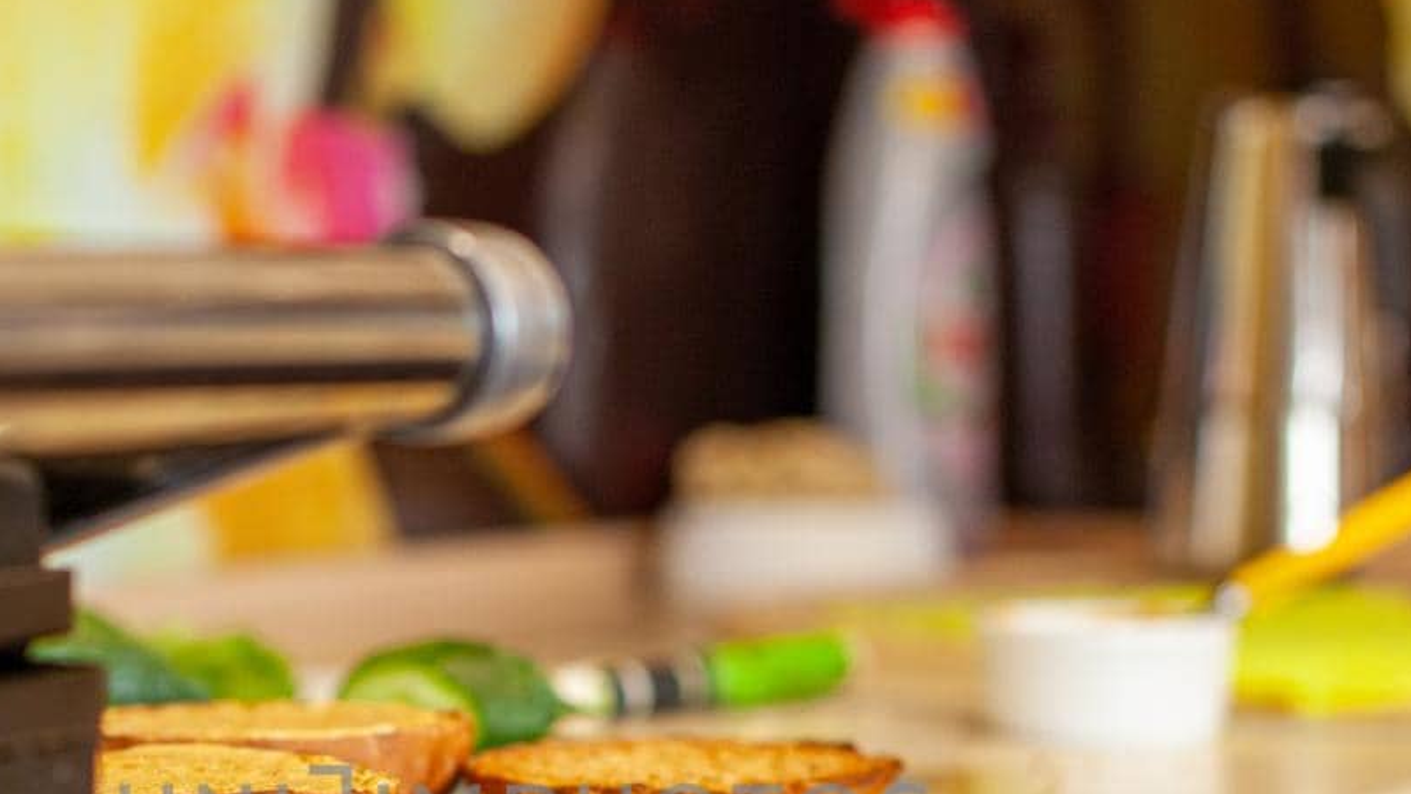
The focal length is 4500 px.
- How much distance separates the camera from the yellow cloth near 1401,655? Measure in m.
- 1.50 metres
- What is the depth value of the white ramekin near 1104,671? Measure in m.
- 1.33 metres
- In this picture, how far from the camera is the spray bottle near 914,256? Measure in m.
- 1.94 metres
- Determine the distance from the yellow cloth near 1401,655 to pixel 1075,383. Measure in m.
- 0.59 metres
